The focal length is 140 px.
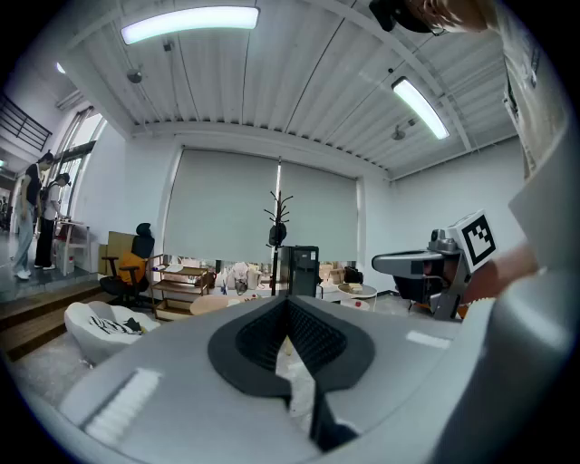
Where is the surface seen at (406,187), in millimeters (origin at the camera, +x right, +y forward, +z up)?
(2897, 2657, 1058)

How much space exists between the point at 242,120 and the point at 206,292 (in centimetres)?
272.3

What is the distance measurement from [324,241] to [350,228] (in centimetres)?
69.7

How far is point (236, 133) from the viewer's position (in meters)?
1.921

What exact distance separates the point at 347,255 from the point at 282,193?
1795mm

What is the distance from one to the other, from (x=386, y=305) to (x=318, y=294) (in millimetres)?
1465

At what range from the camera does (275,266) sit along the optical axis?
170.4cm

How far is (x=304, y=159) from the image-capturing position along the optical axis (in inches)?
97.65

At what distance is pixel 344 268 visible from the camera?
250.9cm

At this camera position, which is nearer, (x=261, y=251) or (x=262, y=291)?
(x=262, y=291)

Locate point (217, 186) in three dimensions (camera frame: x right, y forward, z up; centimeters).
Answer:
(-118.1, 208.7, 73.8)

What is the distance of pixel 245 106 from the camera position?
1.592 meters

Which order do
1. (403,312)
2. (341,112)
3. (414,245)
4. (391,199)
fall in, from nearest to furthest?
(341,112)
(403,312)
(414,245)
(391,199)

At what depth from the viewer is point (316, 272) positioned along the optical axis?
176.7cm

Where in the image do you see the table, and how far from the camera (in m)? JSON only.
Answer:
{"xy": [211, 304], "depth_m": 1.175}

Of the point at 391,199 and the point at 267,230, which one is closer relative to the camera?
the point at 267,230

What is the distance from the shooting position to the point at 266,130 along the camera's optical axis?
6.792 feet

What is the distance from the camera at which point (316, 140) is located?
90.56 inches
